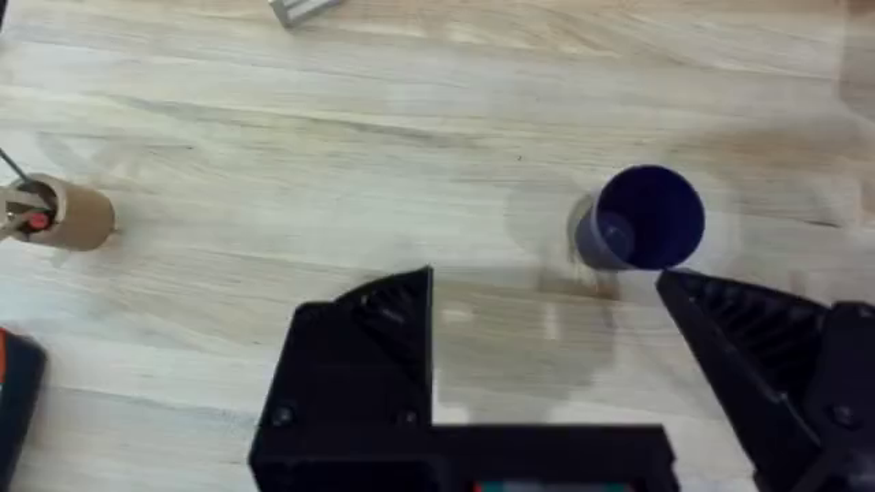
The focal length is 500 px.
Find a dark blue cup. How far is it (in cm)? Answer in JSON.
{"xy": [639, 233], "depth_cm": 43.7}
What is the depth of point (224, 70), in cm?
48.7
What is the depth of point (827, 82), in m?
0.46
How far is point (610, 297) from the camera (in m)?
0.44
